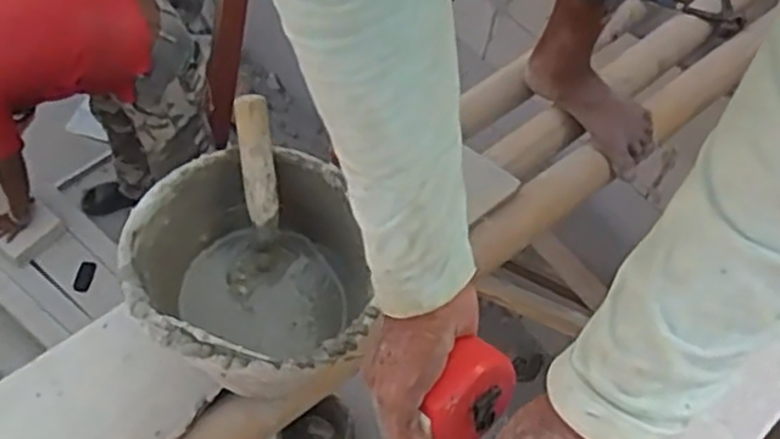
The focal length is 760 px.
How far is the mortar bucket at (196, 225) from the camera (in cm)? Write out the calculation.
Opposite edges: (119, 270), (368, 270)
Real size: about 24.2 cm
Size in pixels = 368 - 119 = 249 px
Depth = focal length * real size / size in pixels = 760 * 24.2 / 249 = 73.9 cm
